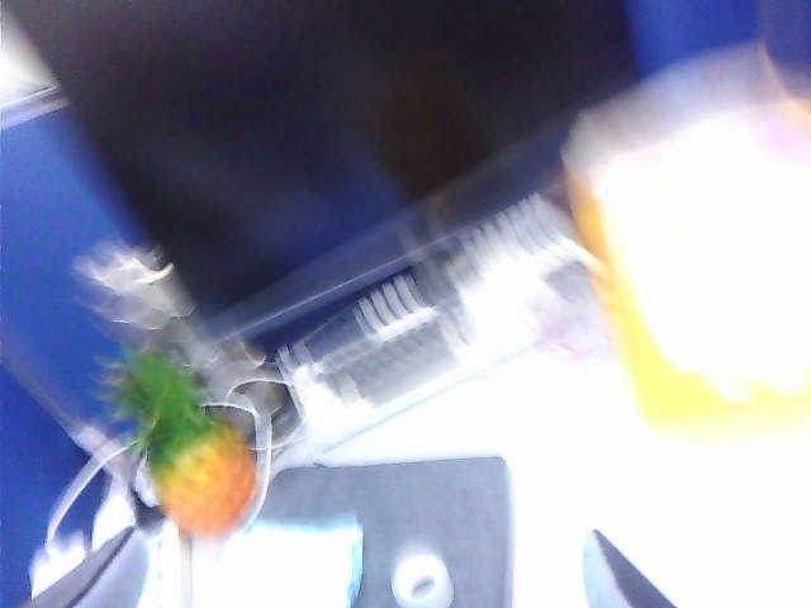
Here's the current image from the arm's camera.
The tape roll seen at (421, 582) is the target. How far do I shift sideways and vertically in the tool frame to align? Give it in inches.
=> The gripper should go 0.4 in to the right and 13.3 in down.
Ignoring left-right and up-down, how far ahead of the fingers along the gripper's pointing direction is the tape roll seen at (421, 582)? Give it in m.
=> It's 0.232 m.
